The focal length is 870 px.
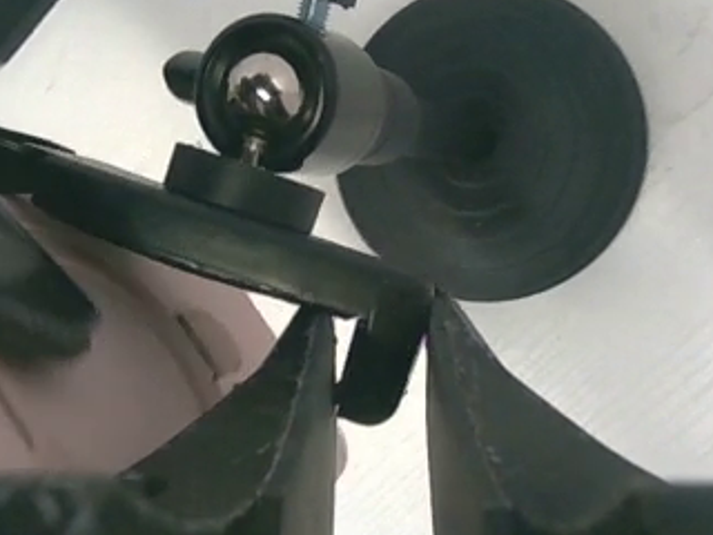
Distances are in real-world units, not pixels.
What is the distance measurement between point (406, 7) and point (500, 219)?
0.273 ft

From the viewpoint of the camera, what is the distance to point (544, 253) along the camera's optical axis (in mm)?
298

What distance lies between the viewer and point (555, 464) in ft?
0.259

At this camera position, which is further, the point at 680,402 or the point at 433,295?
the point at 680,402

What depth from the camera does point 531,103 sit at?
0.296 metres

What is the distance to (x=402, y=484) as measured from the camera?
13.09 inches

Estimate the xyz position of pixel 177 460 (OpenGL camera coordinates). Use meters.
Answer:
(-0.017, -0.018, -0.084)

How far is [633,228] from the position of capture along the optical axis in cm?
29.4

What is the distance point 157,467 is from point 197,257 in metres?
0.057

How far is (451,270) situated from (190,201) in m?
0.184

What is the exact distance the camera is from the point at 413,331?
5.43 inches

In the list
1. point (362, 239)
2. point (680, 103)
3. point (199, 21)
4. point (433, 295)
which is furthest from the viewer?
point (199, 21)

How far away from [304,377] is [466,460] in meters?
0.029

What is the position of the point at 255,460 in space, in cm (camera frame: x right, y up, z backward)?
(-0.9, -1.8, -8.4)

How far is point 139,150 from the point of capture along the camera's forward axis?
0.362 m

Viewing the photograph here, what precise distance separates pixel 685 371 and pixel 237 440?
0.238 meters

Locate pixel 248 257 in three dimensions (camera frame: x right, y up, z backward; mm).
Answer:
(-17, 2, -135)

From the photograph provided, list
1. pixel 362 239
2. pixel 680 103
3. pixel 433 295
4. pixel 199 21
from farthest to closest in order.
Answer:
pixel 199 21
pixel 362 239
pixel 680 103
pixel 433 295

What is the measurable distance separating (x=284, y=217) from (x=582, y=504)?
0.084m

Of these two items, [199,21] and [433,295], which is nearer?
[433,295]

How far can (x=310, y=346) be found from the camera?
0.392ft

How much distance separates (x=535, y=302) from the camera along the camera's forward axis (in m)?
0.308

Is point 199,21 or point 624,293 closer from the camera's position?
point 624,293
